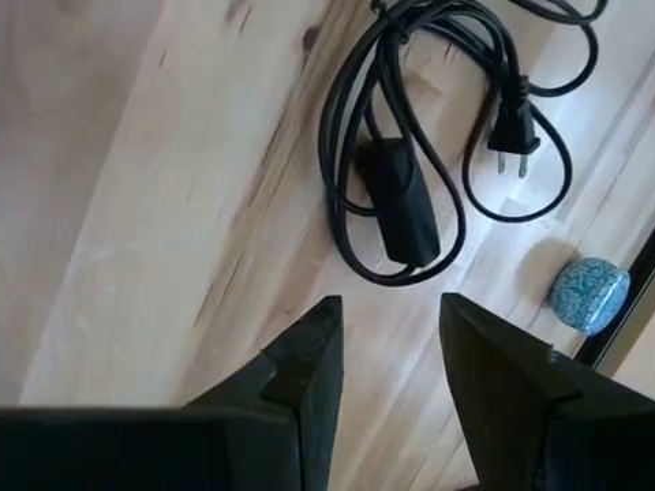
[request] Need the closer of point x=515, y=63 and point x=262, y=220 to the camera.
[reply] point x=262, y=220
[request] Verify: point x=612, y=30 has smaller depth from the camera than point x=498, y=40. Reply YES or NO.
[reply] NO
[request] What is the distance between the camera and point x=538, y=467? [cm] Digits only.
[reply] 6.3
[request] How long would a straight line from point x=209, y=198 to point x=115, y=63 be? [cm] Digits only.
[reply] 5.4
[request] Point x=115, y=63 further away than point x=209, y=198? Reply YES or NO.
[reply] NO
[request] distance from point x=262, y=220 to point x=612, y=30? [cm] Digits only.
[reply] 24.4
